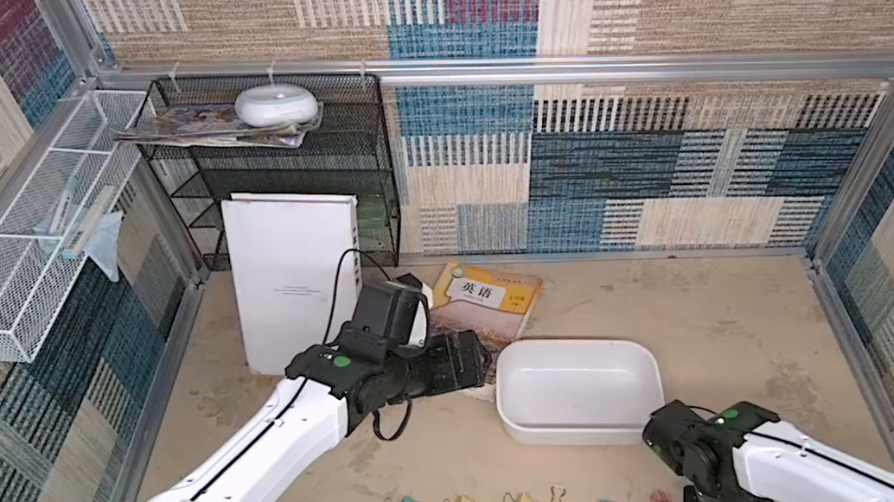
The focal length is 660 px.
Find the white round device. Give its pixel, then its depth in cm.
(271, 105), 87.5 cm
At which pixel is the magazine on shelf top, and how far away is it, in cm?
(219, 124), 92.0 cm
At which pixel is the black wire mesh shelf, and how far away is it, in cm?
(346, 154), 110.0 cm
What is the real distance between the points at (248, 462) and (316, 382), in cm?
10.1
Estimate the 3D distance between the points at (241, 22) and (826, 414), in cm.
103.9
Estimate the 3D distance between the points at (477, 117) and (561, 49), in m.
0.168
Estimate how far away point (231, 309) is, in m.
0.946
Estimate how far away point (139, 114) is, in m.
0.891
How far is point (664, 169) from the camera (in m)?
1.138
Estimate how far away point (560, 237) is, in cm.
123.8
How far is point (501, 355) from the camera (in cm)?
100.9
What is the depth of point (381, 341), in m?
0.647
